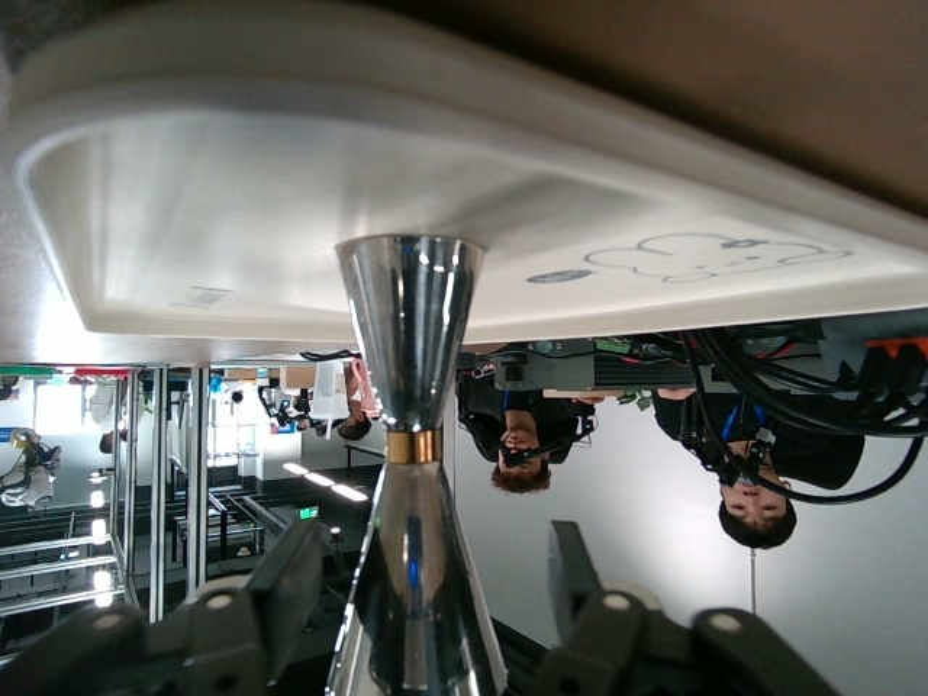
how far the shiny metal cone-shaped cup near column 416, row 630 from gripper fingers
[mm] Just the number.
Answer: 31
